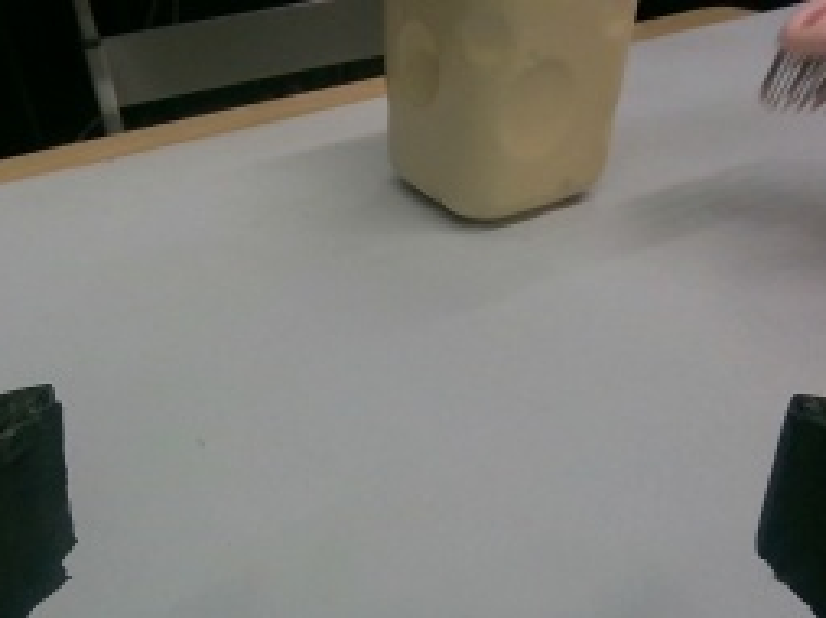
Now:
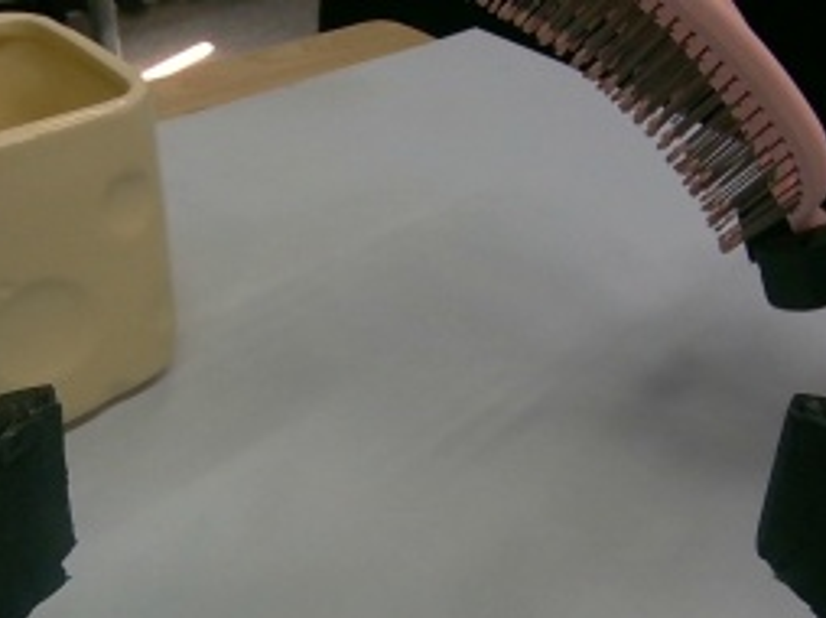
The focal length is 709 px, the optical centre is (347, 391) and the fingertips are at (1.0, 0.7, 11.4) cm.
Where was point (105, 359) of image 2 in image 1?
[564, 155]
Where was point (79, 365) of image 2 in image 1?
[548, 155]
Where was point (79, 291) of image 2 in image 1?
[569, 77]
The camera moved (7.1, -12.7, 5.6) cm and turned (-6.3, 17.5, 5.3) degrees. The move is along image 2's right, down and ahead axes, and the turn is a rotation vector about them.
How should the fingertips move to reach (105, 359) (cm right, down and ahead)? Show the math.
In image 1: (564, 155)
Lens distortion: small
With the camera's turn undone = (564, 155) rotated by (6.3, -17.5, -5.3) degrees = (319, 67)
Shift in y = 67 - 359 = -292 px
Pixels from centre = 67 - 391 = -324 px
Depth = (focal length * move down - pixels from centre * move ahead) / shift = (709 * (-12.7) - (-324) * 5.6) / (-292) = (-9004.3 - (-1814.4)) / (-292) = -7189.9 / (-292) = 24.6 cm
Right of the camera = (x - centre x) * depth / focal length = (105 - 347) * 24.6 / 709 = -8.4 cm
Down from the camera = (y - centre y) * depth / focal length = (359 - 391) * 24.6 / 709 = -1.1 cm
Offset = (right, down, depth) - fingertips = (-8.4, -1.1, 24.6) - (1.0, 0.7, 11.4) = (-9.4, -1.8, 13.2) cm
Between the fingers? no
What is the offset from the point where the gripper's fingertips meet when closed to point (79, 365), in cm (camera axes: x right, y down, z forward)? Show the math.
In image 1: (548, 155)
Lens distortion: small
With the camera's turn undone = (548, 155) rotated by (6.3, -17.5, -5.3) degrees = (304, 66)
Shift in y = 66 - 365 = -299 px
Pixels from centre = 66 - 391 = -325 px
Depth = (focal length * move down - pixels from centre * move ahead) / shift = (709 * (-12.7) - (-325) * 5.6) / (-299) = (-9004.3 - (-1820)) / (-299) = -7184.3 / (-299) = 24.0 cm
Right of the camera = (x - centre x) * depth / focal length = (79 - 347) * 24.0 / 709 = -9.1 cm
Down from the camera = (y - centre y) * depth / focal length = (365 - 391) * 24.0 / 709 = -0.9 cm
Offset = (right, down, depth) - fingertips = (-9.1, -0.9, 24.0) - (1.0, 0.7, 11.4) = (-10.1, -1.6, 12.6) cm
Between the fingers? no
